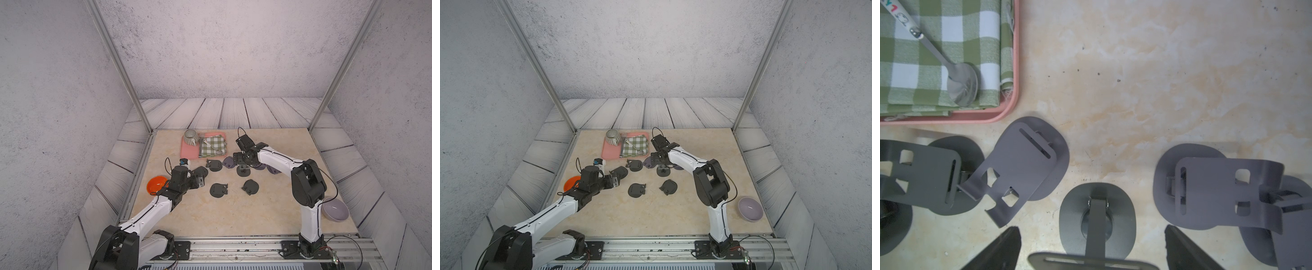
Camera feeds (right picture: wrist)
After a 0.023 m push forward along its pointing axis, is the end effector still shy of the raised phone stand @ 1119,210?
Yes

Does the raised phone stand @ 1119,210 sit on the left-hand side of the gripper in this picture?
No

